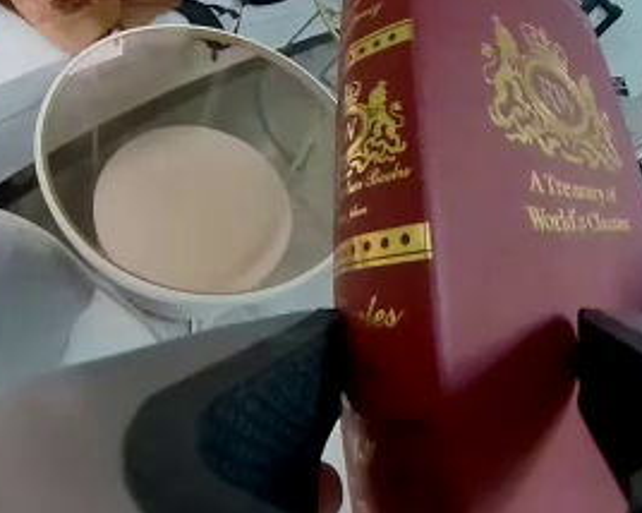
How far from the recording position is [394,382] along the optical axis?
0.252ft

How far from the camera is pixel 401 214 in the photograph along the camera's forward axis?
0.076m

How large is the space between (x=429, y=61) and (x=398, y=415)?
3.16 inches

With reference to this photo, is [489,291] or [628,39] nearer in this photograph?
[489,291]

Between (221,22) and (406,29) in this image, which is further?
(221,22)

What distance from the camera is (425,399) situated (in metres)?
0.072

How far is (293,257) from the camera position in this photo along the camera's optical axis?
92.5 centimetres

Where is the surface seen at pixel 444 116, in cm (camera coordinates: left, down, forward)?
(-2.7, -3.2, 7.6)

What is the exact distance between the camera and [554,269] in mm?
85

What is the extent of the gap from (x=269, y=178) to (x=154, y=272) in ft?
1.232

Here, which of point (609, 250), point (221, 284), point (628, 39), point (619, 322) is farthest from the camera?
point (628, 39)

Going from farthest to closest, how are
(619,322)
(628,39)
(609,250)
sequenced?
(628,39)
(609,250)
(619,322)

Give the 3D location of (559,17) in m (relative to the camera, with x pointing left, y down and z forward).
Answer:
(-0.087, -0.090, 0.097)

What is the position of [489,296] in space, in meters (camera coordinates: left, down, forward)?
(-0.035, 0.010, 0.075)

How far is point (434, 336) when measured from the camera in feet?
0.233

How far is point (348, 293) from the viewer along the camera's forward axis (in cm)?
8.6

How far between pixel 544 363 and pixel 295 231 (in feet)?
2.922

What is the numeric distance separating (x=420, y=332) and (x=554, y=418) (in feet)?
0.153

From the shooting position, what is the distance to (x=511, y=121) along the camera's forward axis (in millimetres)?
83

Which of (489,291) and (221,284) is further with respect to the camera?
(221,284)

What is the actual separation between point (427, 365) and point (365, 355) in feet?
0.049

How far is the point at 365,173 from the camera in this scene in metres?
0.082

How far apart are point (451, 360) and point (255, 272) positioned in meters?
0.835
